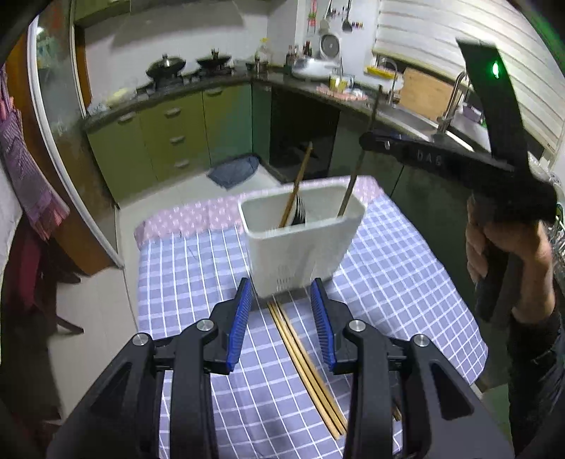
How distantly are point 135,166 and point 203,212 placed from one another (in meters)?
1.34

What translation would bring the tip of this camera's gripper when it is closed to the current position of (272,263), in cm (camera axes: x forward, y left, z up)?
(12.7, 0.9, -0.3)

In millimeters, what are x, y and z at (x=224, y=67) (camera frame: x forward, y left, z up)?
(1399, 464, 1372)

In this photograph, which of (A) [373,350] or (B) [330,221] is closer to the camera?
(A) [373,350]

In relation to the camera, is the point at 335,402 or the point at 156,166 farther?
the point at 156,166

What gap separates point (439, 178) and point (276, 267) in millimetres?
769

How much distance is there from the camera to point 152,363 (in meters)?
0.06

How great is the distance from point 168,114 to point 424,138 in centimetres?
153.2

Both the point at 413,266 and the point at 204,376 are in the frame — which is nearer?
the point at 204,376

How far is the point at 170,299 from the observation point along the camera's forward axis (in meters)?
0.32

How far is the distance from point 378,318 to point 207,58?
1.88m

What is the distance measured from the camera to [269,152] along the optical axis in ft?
5.52

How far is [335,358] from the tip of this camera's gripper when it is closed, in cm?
6.9

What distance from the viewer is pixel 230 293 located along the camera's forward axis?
337 mm

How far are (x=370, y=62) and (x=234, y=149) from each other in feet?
4.42

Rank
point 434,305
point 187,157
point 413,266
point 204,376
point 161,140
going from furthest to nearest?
point 187,157 → point 161,140 → point 413,266 → point 434,305 → point 204,376

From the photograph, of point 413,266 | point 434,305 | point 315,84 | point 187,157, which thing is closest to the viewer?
point 434,305

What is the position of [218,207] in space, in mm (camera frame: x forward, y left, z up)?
(465, 137, 52)

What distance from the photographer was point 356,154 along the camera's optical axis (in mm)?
982

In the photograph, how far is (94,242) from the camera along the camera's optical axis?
93.1cm

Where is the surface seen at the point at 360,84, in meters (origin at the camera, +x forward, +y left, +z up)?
(1.224, -0.574, 1.058)

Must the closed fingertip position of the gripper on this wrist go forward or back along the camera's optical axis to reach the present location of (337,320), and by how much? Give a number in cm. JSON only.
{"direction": "back", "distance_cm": 4.6}

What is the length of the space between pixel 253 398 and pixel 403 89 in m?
1.56

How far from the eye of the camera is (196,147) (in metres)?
1.55

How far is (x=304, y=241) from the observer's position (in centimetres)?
24.1

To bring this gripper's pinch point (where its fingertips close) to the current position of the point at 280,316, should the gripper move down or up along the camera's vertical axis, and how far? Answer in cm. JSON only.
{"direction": "down", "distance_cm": 9.5}

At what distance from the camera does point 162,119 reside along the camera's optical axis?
1.22m
